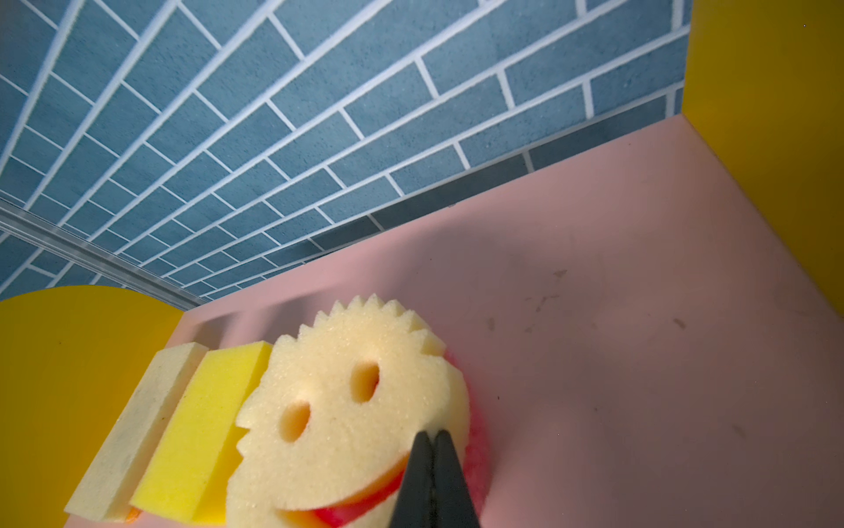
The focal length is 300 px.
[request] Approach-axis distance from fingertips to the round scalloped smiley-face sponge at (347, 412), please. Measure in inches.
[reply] 0.4 inches
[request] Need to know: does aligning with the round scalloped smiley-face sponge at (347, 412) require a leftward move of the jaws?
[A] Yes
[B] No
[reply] [A] Yes
